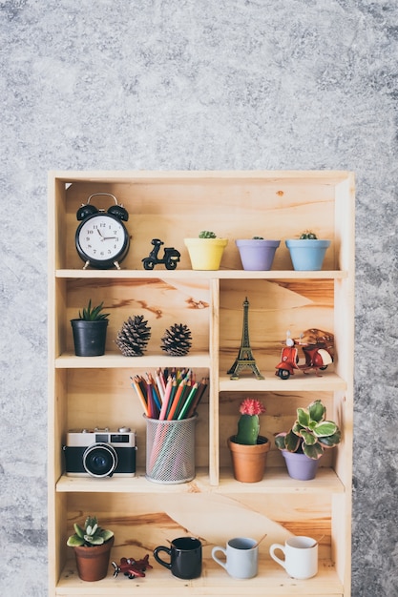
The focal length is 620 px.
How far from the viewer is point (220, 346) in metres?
1.67

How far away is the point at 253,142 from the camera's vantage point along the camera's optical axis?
1829 mm

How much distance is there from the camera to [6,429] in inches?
72.8

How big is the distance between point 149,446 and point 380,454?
736 mm

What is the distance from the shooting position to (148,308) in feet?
5.46

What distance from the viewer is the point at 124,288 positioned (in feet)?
5.46

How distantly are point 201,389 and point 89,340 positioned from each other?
1.01 feet

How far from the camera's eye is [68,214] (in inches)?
65.2

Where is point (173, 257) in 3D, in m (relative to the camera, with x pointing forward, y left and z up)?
(1.59, 0.07, 0.11)

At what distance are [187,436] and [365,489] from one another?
650mm

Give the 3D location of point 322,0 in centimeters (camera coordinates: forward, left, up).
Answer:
(182, -36, 87)

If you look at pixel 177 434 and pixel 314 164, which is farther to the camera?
pixel 314 164

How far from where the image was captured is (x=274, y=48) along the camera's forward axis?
1823mm

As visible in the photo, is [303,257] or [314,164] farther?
[314,164]

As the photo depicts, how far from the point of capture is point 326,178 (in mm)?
1540

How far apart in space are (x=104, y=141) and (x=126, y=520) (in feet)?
3.53

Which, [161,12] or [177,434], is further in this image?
[161,12]

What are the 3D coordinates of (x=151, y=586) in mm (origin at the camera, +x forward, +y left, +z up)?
(1523, 117, -706)

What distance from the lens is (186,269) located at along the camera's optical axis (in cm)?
168

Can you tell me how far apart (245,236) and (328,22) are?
712 mm

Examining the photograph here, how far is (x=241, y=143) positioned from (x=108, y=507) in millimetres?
1098
